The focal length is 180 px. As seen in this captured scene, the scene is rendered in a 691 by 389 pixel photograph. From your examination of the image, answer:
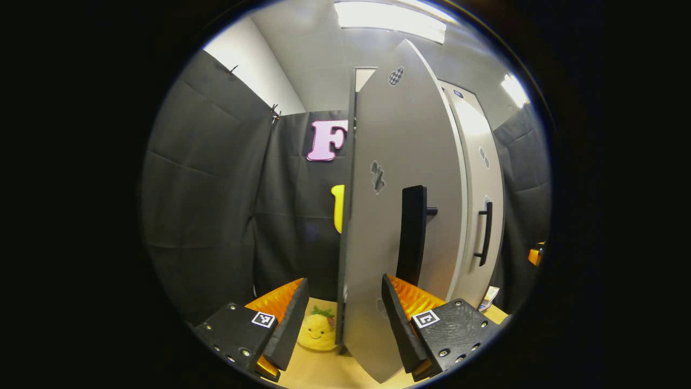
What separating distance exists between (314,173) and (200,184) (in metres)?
0.760

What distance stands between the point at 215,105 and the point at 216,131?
0.704 ft

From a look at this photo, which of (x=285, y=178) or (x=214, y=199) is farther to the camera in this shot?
(x=285, y=178)

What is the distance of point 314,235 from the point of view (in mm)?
1067

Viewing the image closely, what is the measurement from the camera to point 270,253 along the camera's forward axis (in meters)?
1.106

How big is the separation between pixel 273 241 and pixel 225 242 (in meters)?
0.353

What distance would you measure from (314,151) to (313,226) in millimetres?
599

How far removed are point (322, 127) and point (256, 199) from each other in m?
0.801

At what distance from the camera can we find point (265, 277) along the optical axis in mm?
1078

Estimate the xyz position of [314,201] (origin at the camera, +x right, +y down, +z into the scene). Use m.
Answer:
(-0.198, 0.034, 1.112)

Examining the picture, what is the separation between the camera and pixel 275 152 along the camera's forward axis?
1.227 meters

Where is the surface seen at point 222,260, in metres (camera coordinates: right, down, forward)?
(-0.784, 0.463, 0.830)

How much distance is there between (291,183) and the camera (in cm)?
117.2

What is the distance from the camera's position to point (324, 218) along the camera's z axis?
107.4 centimetres

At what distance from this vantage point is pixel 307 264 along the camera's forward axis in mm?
1041

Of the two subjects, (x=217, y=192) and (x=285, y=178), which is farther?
(x=285, y=178)

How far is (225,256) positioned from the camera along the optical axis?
2.821ft

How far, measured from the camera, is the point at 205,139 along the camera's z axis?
0.710 metres

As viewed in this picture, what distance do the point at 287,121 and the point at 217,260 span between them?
133.3cm

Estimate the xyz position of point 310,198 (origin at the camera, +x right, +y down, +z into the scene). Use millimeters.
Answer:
(-225, 14, 1123)
